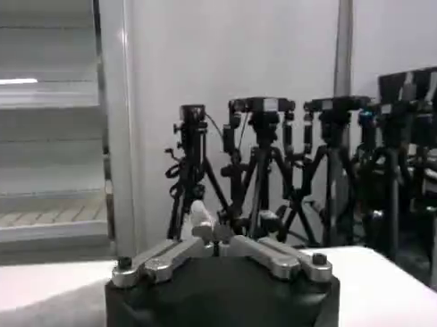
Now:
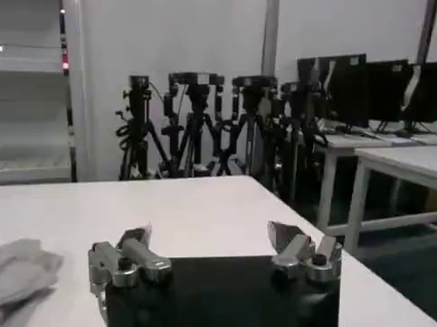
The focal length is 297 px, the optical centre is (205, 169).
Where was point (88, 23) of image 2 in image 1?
[136, 53]
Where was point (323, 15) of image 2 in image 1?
[409, 22]
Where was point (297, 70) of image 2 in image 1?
[378, 89]
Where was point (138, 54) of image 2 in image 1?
[189, 82]
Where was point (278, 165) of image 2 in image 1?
[377, 212]
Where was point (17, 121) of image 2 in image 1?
[58, 164]
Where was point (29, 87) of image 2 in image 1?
[72, 125]
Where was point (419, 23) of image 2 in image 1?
out of view
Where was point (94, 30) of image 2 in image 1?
[142, 60]
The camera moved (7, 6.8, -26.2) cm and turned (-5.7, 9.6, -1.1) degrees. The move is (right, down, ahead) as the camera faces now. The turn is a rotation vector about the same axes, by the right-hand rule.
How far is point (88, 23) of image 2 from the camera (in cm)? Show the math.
Same point in image 1: (136, 53)
Lens distortion: small
With the camera's turn undone = (136, 53) rotated by (5.7, -9.6, 1.1) degrees = (79, 8)
Parallax in y = 8 - 23 = -15 px
Pixels from centre = 8 - 169 = -161 px
Depth = (focal length · move down - pixels from centre · move ahead) / parallax = (297 · 6.8 - (-161) · (-26.2)) / (-15) = (2019.6 - 4218.2) / (-15) = -2198.6 / (-15) = 146.6 cm
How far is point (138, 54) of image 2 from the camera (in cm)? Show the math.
Same point in image 1: (189, 82)
Lens distortion: small
With the camera's turn undone = (189, 82) rotated by (5.7, -9.6, 1.1) degrees = (139, 45)
Parallax in y = 45 - 54 = -9 px, too small to triangulate
Depth ≈ 160.5 cm
